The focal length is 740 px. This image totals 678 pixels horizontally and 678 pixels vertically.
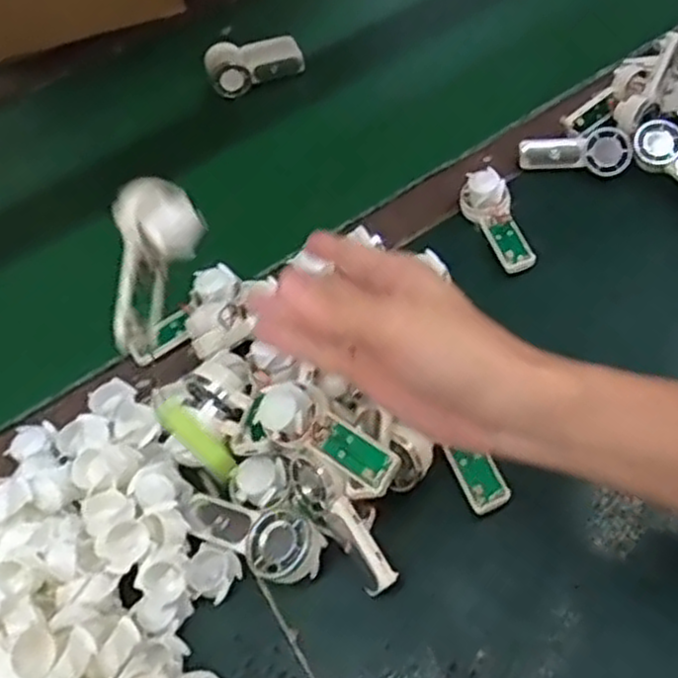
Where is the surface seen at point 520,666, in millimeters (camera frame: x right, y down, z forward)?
(103, 182, 422)

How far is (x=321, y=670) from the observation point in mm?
445

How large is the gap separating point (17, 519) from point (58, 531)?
26mm

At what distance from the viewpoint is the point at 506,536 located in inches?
17.84

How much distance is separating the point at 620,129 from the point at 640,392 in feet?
1.101

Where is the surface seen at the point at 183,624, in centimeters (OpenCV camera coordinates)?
(-8.7, 16.4, 47.1)

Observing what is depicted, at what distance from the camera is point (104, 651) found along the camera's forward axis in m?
0.440

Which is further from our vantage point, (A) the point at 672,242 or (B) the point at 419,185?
(B) the point at 419,185

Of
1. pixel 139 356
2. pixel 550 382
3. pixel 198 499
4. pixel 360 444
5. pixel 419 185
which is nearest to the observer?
pixel 550 382

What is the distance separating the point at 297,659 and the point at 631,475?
23.0 centimetres

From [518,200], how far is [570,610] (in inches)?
12.07

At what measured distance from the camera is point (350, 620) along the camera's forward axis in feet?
1.489

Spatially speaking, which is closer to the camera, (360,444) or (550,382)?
(550,382)

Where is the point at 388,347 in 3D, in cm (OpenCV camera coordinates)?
(2.3, 0.3, 32.9)

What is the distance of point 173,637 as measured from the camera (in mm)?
461

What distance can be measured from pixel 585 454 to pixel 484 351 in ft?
0.218

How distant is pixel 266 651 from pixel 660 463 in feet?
0.851

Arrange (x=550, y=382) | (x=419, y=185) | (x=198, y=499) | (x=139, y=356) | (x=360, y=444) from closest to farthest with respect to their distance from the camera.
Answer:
(x=550, y=382) < (x=360, y=444) < (x=198, y=499) < (x=139, y=356) < (x=419, y=185)

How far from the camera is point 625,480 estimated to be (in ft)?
1.080

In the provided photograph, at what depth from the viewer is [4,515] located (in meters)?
0.490

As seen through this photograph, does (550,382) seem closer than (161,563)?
Yes

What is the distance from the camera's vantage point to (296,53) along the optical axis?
2.458ft

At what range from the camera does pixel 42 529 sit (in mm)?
484
